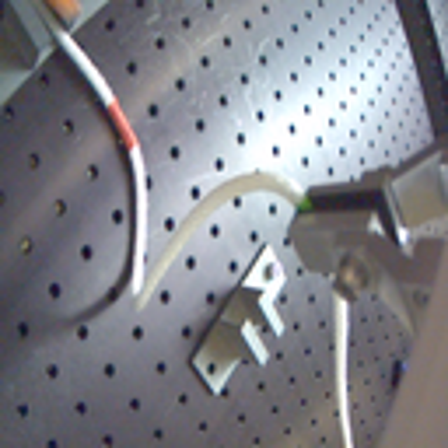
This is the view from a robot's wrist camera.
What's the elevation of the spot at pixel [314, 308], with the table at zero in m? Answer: About 0.000 metres.
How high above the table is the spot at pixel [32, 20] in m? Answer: About 0.028 metres.
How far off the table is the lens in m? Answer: About 0.209 metres.
